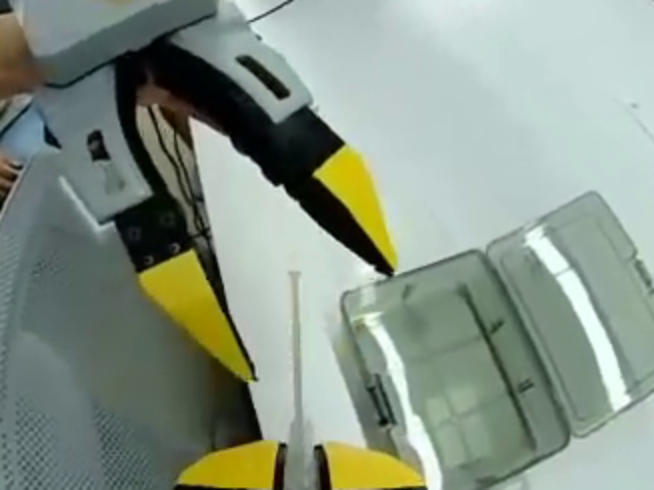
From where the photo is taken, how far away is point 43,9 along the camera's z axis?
0.303ft

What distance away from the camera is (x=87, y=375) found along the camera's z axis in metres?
0.23

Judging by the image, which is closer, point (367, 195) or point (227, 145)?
point (367, 195)

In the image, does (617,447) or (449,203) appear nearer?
(617,447)

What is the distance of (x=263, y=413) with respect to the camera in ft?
0.96

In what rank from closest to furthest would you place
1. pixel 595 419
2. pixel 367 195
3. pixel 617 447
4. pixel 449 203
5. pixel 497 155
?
pixel 367 195 → pixel 595 419 → pixel 617 447 → pixel 449 203 → pixel 497 155

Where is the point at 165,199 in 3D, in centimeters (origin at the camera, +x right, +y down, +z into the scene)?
(-5.4, -1.6, 13.2)

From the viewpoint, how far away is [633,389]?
23.5 centimetres

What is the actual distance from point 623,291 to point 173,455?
362 millimetres

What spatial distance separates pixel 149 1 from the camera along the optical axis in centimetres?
11.5

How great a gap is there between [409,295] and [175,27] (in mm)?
260

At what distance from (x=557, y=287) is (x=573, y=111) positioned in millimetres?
311

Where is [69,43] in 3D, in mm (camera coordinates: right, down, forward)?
(-83, -68, 108)

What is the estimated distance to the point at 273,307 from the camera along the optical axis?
13.33 inches

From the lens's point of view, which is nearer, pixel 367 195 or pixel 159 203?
pixel 159 203

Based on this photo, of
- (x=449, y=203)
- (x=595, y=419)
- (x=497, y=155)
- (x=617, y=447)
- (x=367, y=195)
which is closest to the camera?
(x=367, y=195)

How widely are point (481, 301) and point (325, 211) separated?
214 mm

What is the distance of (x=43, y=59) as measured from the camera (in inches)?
4.24

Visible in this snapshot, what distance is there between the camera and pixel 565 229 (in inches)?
12.00

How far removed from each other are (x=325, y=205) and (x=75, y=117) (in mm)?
98

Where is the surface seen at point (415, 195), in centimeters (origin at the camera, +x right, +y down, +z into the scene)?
(8.5, -4.8, 39.6)

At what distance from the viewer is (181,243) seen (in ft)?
0.43

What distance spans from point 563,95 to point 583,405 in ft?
1.38
